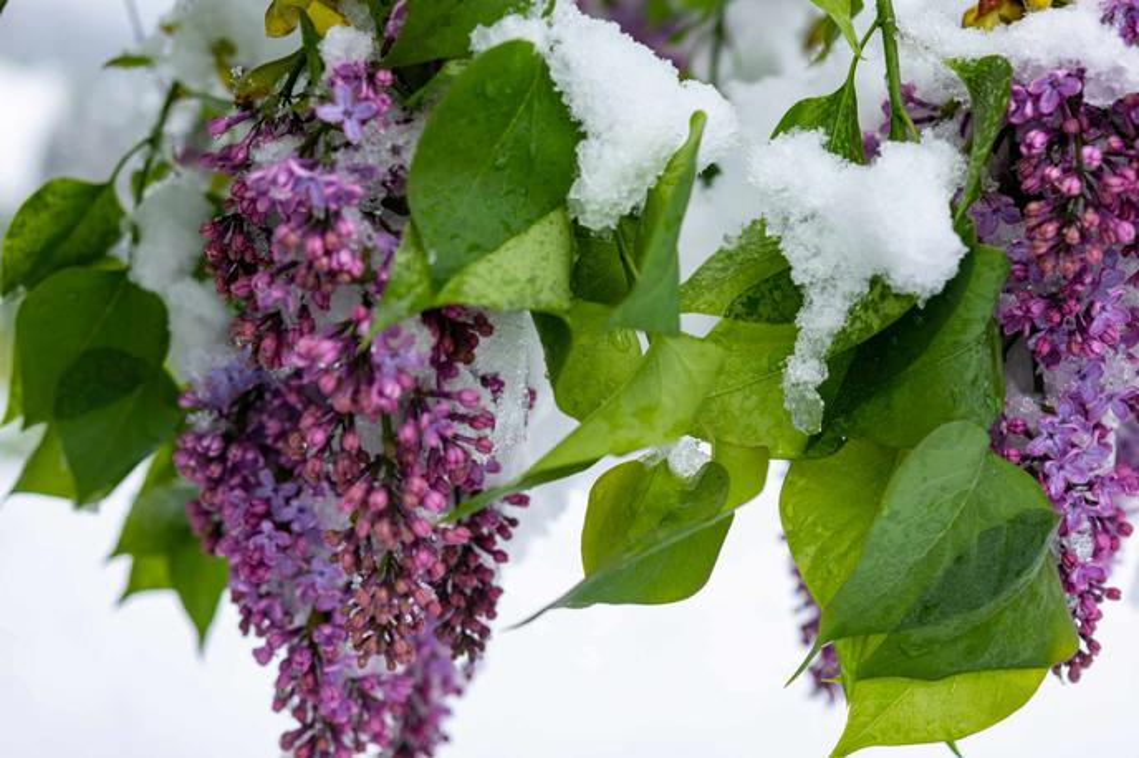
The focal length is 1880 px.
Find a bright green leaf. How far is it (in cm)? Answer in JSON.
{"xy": [626, 414], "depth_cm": 42.9}
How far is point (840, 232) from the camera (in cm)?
47.5
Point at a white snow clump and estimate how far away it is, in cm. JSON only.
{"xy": [855, 237], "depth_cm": 47.3}
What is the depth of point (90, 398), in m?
0.600
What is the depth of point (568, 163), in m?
0.455
